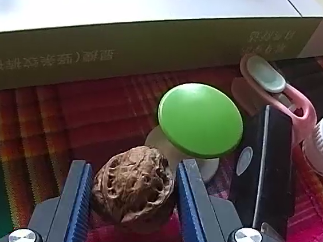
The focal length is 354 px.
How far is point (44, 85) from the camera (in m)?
0.17
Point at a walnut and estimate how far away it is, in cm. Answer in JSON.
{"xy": [132, 192], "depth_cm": 10.5}
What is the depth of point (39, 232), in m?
0.08
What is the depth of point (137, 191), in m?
0.10
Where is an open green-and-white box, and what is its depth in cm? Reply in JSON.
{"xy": [132, 47], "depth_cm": 15.9}
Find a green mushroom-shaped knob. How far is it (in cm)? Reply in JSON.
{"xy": [200, 119], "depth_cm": 12.9}
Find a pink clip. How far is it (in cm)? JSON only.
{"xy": [270, 86], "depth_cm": 15.7}
